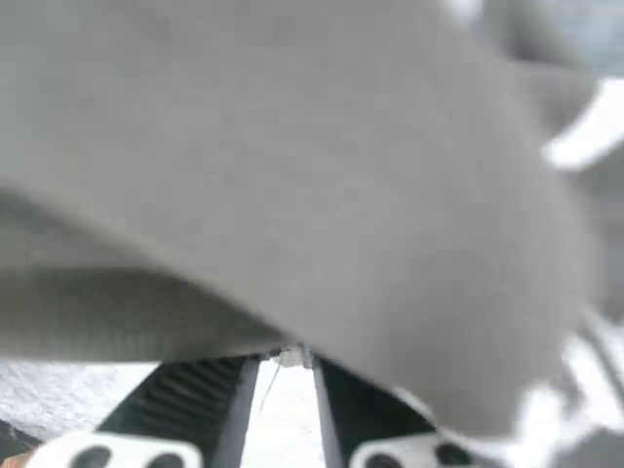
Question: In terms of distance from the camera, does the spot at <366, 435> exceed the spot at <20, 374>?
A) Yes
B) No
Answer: B) No

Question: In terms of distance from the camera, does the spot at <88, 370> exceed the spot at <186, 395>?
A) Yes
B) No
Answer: A) Yes

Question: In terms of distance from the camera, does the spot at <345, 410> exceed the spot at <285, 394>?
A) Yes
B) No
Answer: B) No

